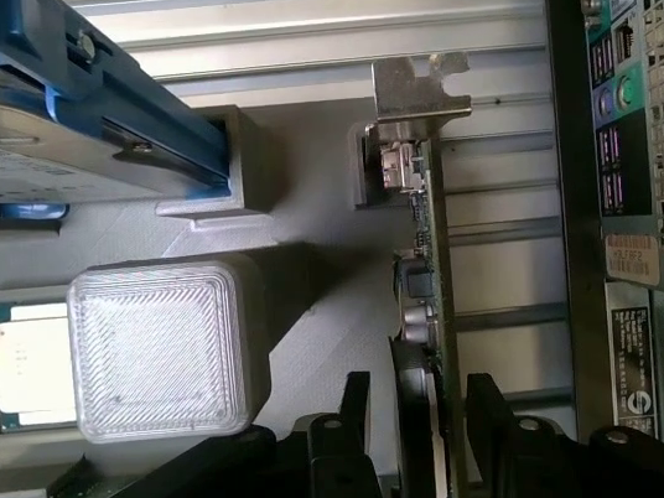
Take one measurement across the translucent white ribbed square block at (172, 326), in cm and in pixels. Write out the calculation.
Actual size ~ 2.8 cm
Edges: (166, 259), (182, 436)
Size in pixels = sqrt((182 - 166)**2 + (436 - 259)**2) = 178 px
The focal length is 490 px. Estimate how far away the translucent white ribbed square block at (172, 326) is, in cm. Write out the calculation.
Depth = focal length * actual size / size in pixels = 490 * 2.8 / 178 = 7.7 cm
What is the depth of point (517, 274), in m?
0.222
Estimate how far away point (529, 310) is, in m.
0.222
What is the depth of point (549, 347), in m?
0.221
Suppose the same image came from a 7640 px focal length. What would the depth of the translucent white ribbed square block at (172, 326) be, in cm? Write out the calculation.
Depth = focal length * actual size / size in pixels = 7640 * 2.8 / 178 = 120.2 cm
